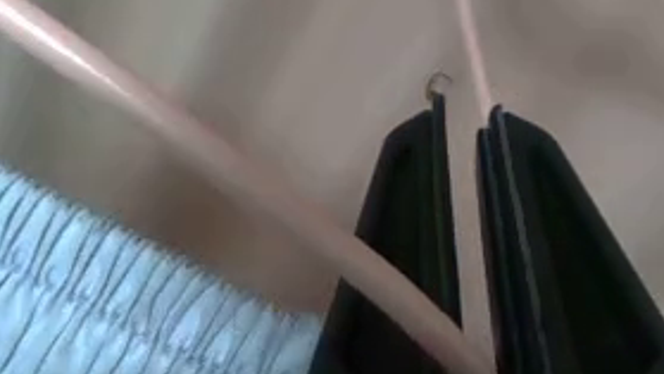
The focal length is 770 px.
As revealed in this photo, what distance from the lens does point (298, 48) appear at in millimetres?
640

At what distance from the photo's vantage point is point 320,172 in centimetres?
74.6

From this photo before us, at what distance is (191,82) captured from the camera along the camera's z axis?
2.304 feet

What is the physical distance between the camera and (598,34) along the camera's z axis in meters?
0.556

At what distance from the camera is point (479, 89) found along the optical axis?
622 mm

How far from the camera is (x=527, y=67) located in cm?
59.7

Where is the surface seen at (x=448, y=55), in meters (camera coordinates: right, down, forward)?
(0.096, -0.105, 0.608)

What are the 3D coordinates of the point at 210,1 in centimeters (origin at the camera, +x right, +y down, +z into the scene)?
(-9.4, -14.8, 62.3)

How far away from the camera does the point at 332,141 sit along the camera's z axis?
713mm

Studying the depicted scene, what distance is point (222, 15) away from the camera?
2.065ft

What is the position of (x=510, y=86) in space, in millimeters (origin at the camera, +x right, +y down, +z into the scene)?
(148, -81, 615)

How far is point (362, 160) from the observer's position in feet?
2.367
